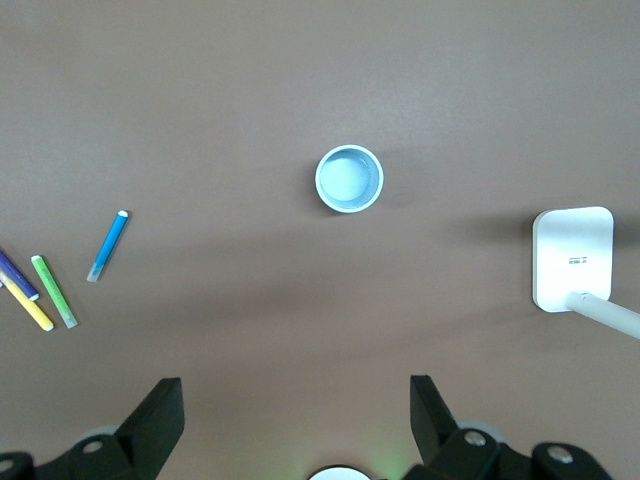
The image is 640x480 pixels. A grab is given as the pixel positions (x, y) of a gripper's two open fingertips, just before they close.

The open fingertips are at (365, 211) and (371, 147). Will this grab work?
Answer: Yes

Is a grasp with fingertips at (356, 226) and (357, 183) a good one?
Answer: Yes

